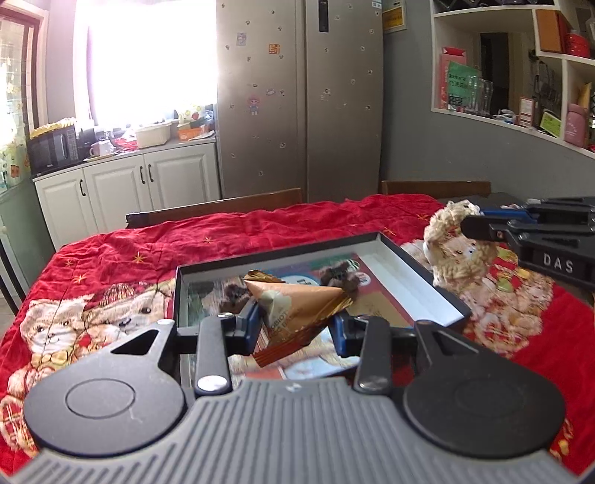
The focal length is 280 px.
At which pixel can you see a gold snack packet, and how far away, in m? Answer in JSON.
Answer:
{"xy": [298, 303], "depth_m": 0.129}

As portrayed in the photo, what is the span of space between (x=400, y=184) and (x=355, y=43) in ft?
3.169

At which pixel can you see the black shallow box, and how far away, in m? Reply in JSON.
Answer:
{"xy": [428, 294], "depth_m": 0.334}

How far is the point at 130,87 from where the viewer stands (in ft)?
5.221

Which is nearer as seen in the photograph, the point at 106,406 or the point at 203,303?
the point at 106,406

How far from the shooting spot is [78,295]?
0.339m

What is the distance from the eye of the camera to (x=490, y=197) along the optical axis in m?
0.794

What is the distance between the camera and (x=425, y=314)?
31.6 cm

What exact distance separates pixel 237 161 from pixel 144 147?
0.733 m

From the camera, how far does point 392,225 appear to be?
1.786ft

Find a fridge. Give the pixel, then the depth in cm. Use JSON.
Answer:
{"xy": [298, 97], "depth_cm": 126.0}

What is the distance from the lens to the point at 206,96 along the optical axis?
5.807ft

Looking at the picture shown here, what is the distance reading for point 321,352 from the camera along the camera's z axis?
27.4cm

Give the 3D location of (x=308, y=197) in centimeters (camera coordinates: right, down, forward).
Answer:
(7.7, -21.8, 151.3)

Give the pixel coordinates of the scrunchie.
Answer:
(454, 257)

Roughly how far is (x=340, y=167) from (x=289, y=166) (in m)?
0.294

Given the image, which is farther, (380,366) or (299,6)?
(299,6)

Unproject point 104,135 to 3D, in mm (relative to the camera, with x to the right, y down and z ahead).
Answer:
(-1338, -711, 1511)

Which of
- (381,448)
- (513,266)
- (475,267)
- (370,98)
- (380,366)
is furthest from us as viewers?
(370,98)

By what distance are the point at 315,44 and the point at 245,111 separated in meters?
0.508

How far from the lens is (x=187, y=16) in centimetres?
145.9
